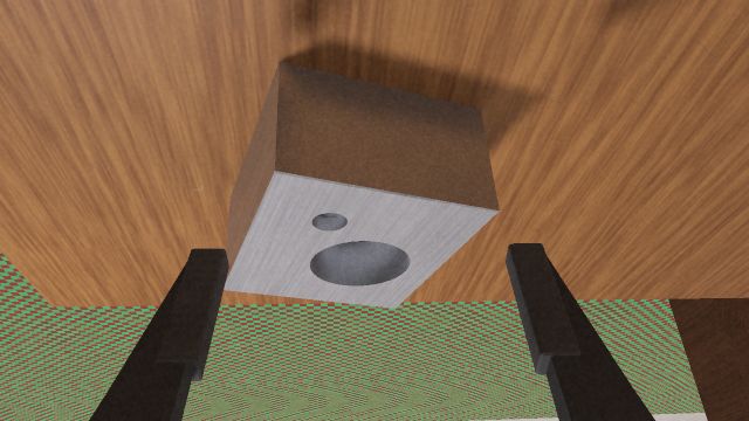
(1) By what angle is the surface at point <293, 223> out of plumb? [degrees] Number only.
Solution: 90
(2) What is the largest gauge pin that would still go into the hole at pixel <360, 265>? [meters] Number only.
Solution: 0.038
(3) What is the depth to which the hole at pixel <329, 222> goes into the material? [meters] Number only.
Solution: 0.005
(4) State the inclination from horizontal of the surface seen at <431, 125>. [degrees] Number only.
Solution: 90
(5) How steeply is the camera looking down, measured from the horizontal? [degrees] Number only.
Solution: 31
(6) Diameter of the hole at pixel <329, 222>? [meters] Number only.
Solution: 0.012
